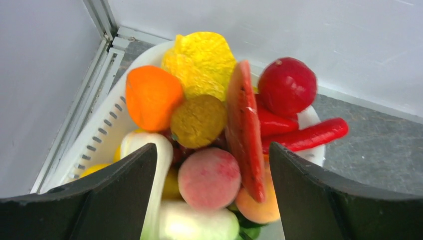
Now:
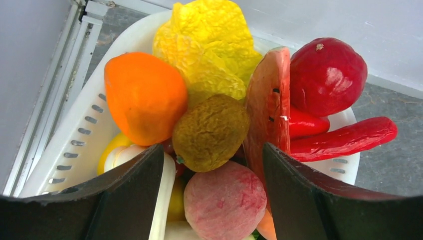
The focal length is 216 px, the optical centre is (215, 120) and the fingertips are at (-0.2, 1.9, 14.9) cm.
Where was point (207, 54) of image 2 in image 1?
[199, 70]
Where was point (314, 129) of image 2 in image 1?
[285, 128]
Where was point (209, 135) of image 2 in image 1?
[195, 117]
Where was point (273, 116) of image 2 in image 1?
[242, 108]
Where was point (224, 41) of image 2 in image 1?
[214, 62]
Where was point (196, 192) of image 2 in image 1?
[187, 166]
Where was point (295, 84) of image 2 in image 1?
[263, 90]
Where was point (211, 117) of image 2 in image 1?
[196, 106]
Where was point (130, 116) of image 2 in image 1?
[142, 107]
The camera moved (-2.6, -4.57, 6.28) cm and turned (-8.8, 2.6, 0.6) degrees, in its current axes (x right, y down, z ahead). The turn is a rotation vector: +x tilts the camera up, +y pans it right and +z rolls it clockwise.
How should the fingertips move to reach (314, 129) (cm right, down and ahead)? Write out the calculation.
Same point in image 1: (285, 128)
Lens distortion: small
With the camera's turn undone = (285, 128) rotated by (8.8, -2.6, -0.6) degrees = (275, 94)
Parallax in x = 275 - 314 = -39 px
Pixels from centre = 275 - 215 = 60 px
Depth = (focal length * move right - pixels from centre * move ahead) / parallax = (216 * (-2.6) - 60 * 6.28) / (-39) = (-561.6 - 376.8) / (-39) = -938.4 / (-39) = 24.1 cm
Right of the camera ~ 11.2 cm
Down from the camera ~ 1.0 cm
Offset = (right, down, depth) - fingertips = (11.2, 1.0, 24.1) - (-0.2, 1.9, 14.9) = (11.4, -0.9, 9.2) cm
Between the fingers? no
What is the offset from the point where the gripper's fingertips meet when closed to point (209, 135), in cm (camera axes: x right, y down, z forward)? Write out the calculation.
Same point in image 1: (195, 117)
Lens distortion: small
With the camera's turn undone = (195, 117) rotated by (8.8, -2.6, -0.6) degrees = (184, 84)
Parallax in y = 84 - 135 = -51 px
Pixels from centre = 84 - 120 = -36 px
Depth = (focal length * move down - pixels from centre * move ahead) / parallax = (216 * (-4.57) - (-36) * 6.28) / (-51) = (-987.12 - (-226.08)) / (-51) = -761.04 / (-51) = 14.9 cm
Right of the camera = (x - centre x) * depth / focal length = (209 - 215) * 14.9 / 216 = -0.4 cm
Down from the camera = (y - centre y) * depth / focal length = (135 - 120) * 14.9 / 216 = 1.0 cm
Offset = (right, down, depth) - fingertips = (-0.4, 1.0, 14.9) - (-0.2, 1.9, 14.9) = (-0.2, -0.9, 0.0) cm
Between the fingers? maybe
